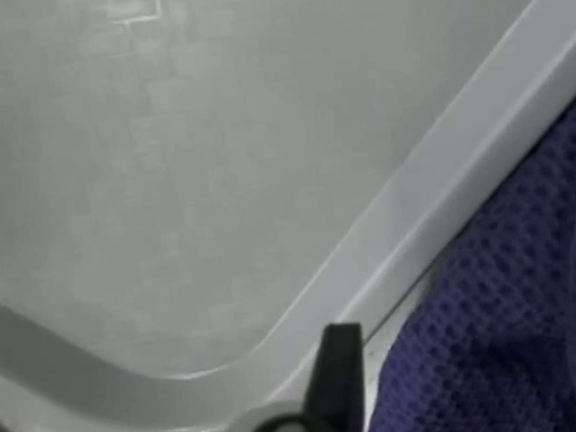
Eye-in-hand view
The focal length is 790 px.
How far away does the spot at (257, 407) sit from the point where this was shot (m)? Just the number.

0.24

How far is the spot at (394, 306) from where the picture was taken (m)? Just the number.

0.23

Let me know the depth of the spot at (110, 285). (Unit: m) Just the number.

0.24

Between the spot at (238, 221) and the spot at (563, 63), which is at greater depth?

spot at (238, 221)

